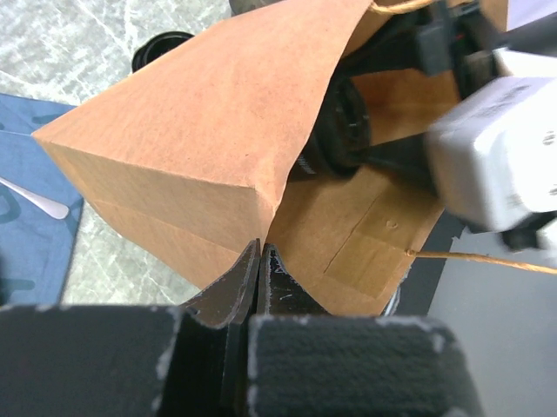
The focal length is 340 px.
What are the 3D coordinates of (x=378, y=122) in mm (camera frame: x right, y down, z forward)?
(82, -72, 278)

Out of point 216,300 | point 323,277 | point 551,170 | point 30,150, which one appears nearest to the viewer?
point 216,300

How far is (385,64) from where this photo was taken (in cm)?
18.9

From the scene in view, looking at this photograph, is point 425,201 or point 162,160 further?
point 425,201

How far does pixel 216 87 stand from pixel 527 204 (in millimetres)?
140

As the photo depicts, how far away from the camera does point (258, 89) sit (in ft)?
0.509

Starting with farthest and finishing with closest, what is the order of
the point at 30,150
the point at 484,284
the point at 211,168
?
the point at 484,284 > the point at 30,150 > the point at 211,168

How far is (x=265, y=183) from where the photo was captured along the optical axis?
0.419 ft

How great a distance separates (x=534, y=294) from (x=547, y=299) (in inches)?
0.94

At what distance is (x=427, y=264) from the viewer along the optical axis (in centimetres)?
47.1

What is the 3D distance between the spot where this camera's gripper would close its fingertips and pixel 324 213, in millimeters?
138

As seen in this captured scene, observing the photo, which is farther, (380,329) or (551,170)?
(551,170)

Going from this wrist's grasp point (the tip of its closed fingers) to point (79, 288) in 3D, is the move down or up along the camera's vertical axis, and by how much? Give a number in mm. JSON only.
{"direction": "down", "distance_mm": 67}

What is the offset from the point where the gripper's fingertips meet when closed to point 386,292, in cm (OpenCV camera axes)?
(7.6, 3.5, 6.8)

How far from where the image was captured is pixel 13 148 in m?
0.388

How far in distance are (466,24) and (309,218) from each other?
16.5 centimetres

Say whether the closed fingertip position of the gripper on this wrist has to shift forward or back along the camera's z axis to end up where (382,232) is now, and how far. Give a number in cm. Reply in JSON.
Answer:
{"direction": "forward", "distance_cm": 9.6}

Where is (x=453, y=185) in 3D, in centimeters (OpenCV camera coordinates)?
(6.3, -0.9, 12.1)

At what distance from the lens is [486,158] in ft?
0.331

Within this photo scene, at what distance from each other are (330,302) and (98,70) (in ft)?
1.407

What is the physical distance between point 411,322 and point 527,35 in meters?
0.189

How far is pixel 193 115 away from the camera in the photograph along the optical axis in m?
0.165

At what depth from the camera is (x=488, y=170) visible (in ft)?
0.338

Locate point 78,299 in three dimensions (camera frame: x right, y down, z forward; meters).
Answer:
(-0.212, 0.095, 0.360)

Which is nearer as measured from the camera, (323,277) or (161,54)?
(323,277)

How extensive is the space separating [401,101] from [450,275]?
1.022 ft

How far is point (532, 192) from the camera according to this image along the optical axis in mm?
107
